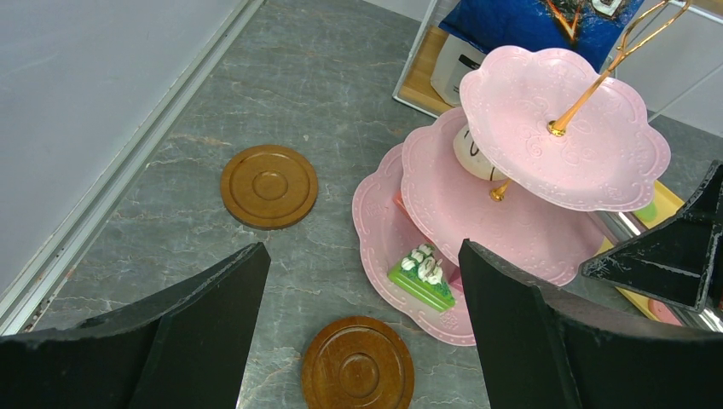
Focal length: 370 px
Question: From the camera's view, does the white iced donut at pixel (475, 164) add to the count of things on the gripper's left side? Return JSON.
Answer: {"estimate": "no"}

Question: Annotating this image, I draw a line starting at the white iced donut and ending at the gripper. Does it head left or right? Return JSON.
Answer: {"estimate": "left"}

